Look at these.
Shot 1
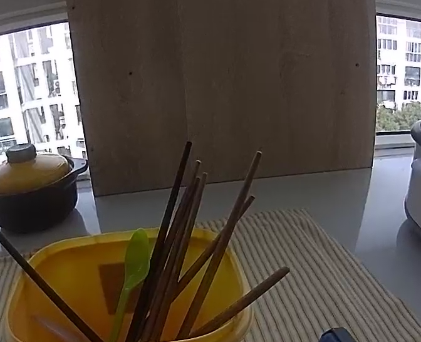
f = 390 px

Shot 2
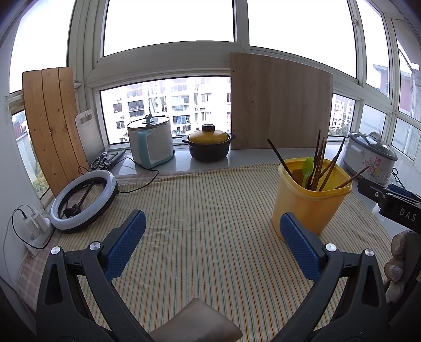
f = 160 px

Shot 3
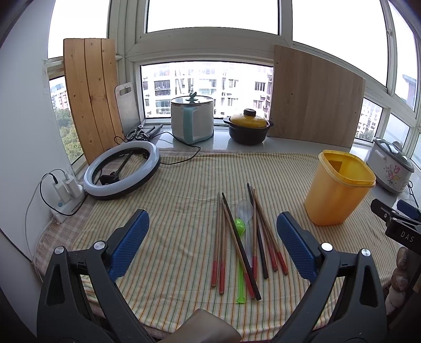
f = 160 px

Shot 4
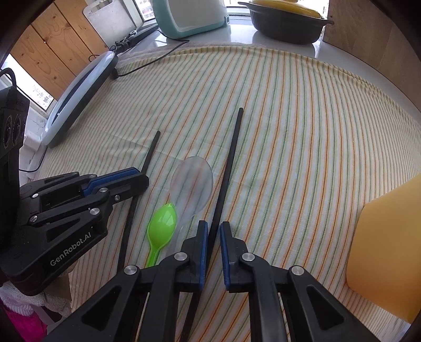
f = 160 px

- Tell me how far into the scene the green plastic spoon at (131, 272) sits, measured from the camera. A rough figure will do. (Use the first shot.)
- Its depth is about 11 inches.
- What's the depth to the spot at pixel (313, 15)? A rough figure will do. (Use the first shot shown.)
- About 24 inches.
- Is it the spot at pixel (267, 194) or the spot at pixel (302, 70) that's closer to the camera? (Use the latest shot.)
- The spot at pixel (267, 194) is closer.
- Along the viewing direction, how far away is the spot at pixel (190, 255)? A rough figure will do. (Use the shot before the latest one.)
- It's roughly 10 inches from the lens.
